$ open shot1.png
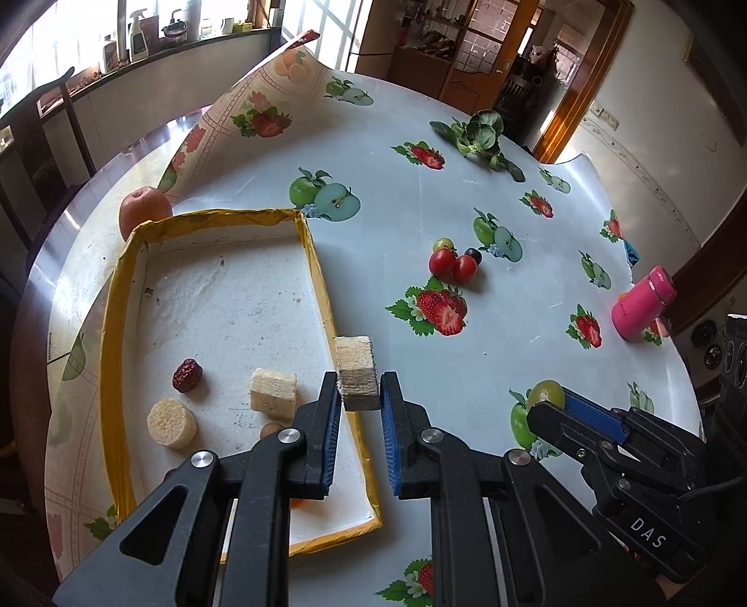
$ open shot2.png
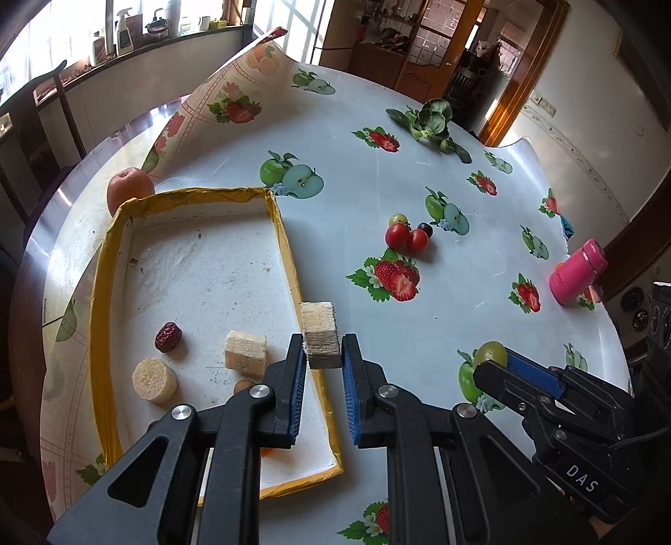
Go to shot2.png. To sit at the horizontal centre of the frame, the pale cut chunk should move right.
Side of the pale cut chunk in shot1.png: left.
